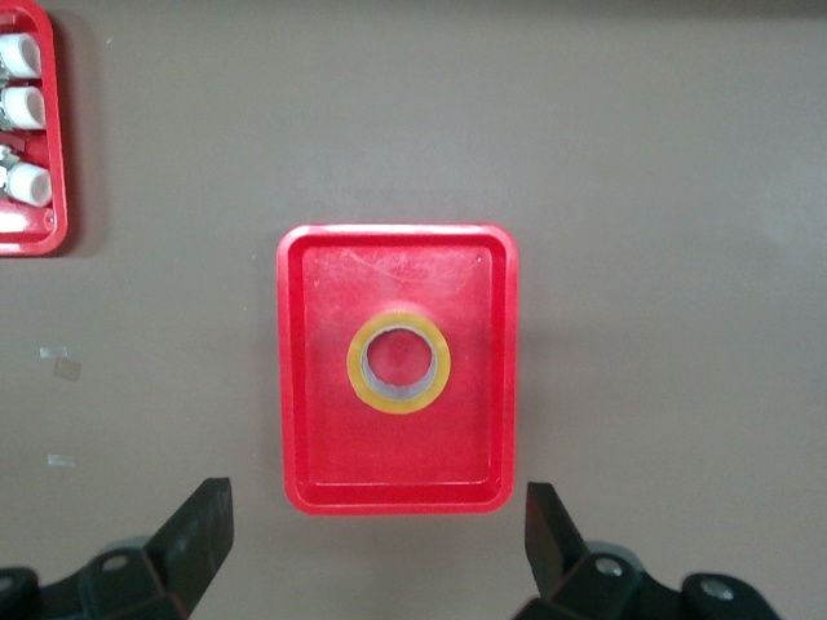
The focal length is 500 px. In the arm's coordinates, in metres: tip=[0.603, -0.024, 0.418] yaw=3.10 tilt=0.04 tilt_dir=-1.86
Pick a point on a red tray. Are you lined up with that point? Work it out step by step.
Red tray: at (397, 420)
Going straight down, the gripper lands at: (400, 336)
Error right in the image ≈ -0.005 m
Error up in the image ≈ -0.100 m
Image right, in the arm's axes = (cos(yaw), sin(yaw)) = (cos(3.10), sin(3.10)) = (-0.999, 0.042)
Image up, in the arm's axes = (-sin(yaw), cos(yaw)) = (-0.042, -0.999)
Move = error right × image right + error up × image up = -0.005 × (-0.999, 0.042) + (-0.100) × (-0.042, -0.999) = (0.009, 0.100) m
Target = tip + move = (0.603, -0.024) + (0.009, 0.100) = (0.612, 0.076) m
Distance to move = √(0.009² + 0.100²) = 0.100 m
Lined up (within 0.02 m)? 0.100 ≥ 0.02, so no
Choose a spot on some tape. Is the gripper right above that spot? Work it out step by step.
Tape: at (385, 397)
Going straight down, the gripper lands at: (400, 336)
Error right in the image ≈ -0.017 m
Error up in the image ≈ -0.060 m
Image right, in the arm's axes = (cos(yaw), sin(yaw)) = (cos(3.10), sin(3.10)) = (-0.999, 0.042)
Image up, in the arm's axes = (-sin(yaw), cos(yaw)) = (-0.042, -0.999)
Move = error right × image right + error up × image up = -0.017 × (-0.999, 0.042) + (-0.060) × (-0.042, -0.999) = (0.020, 0.059) m
Target = tip + move = (0.603, -0.024) + (0.020, 0.059) = (0.623, 0.035) m
Distance to move = √(0.020² + 0.059²) = 0.062 m
Lined up (within 0.02 m)? 0.062 ≥ 0.02, so no
